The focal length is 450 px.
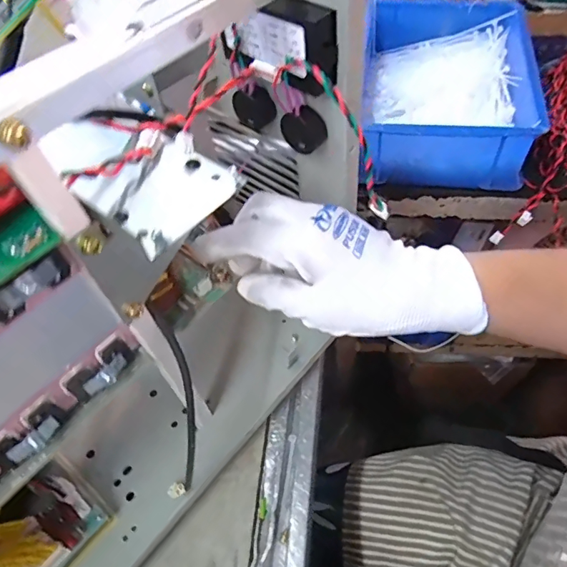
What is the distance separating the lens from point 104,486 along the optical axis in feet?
1.188

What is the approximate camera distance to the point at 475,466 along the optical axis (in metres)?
0.492

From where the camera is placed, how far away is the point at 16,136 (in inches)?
6.03

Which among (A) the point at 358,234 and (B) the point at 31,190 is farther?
(A) the point at 358,234

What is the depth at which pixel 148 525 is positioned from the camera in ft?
1.131

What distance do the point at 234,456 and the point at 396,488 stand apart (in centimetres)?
22.2

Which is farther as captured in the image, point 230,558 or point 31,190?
point 230,558

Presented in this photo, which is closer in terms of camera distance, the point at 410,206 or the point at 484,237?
the point at 410,206

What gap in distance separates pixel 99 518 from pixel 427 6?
70.2 cm

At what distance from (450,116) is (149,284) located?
464 mm

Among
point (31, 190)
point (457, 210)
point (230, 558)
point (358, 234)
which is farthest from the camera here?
point (457, 210)

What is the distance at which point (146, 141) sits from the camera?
23.5cm

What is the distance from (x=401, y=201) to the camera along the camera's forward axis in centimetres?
54.0

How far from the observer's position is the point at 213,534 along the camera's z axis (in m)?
0.348

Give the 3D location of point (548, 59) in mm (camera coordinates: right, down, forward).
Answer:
(389, -328, 658)

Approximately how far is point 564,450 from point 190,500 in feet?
1.391

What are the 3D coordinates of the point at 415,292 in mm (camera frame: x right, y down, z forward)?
(77, 5, 262)

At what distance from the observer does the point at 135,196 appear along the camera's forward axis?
0.237 meters

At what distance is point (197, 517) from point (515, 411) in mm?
963

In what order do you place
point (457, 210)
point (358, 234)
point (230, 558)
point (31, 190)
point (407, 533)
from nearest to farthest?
point (31, 190), point (358, 234), point (230, 558), point (407, 533), point (457, 210)

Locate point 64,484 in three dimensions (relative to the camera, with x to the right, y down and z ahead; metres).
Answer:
(-0.160, 0.148, 0.340)

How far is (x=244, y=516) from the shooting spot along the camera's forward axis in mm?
356

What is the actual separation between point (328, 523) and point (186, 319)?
1.115 feet
